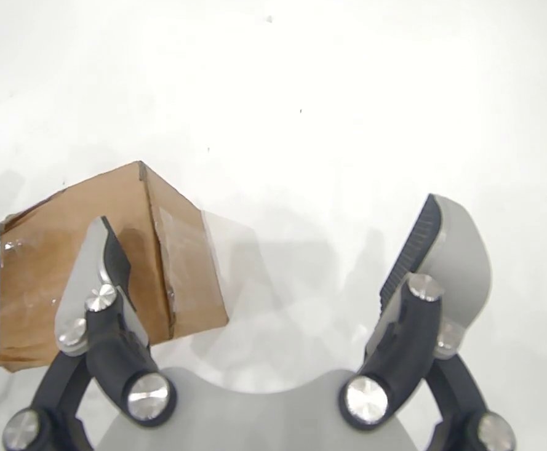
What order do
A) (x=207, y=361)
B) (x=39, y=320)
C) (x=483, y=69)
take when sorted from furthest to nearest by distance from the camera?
(x=483, y=69) > (x=207, y=361) > (x=39, y=320)

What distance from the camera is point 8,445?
6.0 centimetres

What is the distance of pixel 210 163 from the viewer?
0.22 meters

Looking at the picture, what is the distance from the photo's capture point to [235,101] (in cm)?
23.3

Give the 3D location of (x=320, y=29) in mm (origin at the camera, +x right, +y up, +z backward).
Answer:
(43, 168, -242)

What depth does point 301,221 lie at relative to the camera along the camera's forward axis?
0.659ft

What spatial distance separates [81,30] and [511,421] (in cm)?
47.1

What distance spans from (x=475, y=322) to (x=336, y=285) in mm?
76

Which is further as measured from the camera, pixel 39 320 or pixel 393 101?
pixel 393 101

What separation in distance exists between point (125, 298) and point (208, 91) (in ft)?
0.67

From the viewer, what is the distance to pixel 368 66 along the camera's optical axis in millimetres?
226

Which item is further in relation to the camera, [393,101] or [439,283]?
[393,101]

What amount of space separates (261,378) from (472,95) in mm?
237

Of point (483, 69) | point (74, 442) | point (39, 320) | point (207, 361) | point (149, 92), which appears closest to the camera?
point (74, 442)

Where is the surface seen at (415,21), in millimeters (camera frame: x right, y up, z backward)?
(118, 166, -232)

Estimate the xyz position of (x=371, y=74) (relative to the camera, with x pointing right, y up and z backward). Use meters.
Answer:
(0.078, 0.117, -0.224)

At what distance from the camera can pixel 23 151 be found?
248 mm

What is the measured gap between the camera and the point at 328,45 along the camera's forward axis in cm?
23.6

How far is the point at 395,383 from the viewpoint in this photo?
6.9 cm

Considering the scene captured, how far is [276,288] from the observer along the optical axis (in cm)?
19.2

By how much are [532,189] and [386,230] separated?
0.09m

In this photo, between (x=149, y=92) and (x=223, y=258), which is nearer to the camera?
(x=223, y=258)

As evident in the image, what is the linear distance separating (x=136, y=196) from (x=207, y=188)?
0.342 ft
